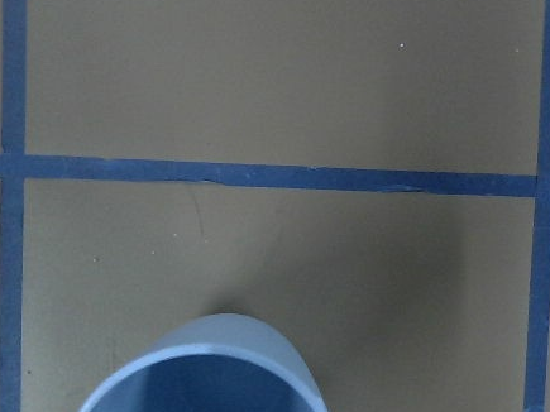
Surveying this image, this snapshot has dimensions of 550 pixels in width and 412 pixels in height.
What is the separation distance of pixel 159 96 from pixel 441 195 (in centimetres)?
13.1

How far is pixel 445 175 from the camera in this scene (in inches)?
10.21

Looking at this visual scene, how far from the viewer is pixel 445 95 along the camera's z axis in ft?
0.85

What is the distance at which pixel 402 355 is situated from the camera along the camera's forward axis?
260 millimetres

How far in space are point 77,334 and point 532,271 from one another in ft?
0.68

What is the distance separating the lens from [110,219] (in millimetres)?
260

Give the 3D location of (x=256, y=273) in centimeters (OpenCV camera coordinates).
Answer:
(-0.8, 3.0, 26.0)

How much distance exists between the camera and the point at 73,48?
259 mm

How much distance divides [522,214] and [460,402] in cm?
9.1

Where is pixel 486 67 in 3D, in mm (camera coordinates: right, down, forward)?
(93, -61, 259)

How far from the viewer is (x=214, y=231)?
260 millimetres

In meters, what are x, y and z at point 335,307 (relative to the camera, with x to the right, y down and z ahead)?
(0.027, 0.046, 0.260)

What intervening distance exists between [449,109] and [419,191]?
0.126 ft

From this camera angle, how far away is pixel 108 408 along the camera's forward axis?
0.605ft

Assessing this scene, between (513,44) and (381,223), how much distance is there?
9.8cm

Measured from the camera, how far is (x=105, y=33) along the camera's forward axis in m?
0.26

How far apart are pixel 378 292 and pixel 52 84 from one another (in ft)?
0.55

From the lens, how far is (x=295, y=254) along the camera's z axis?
0.26 m
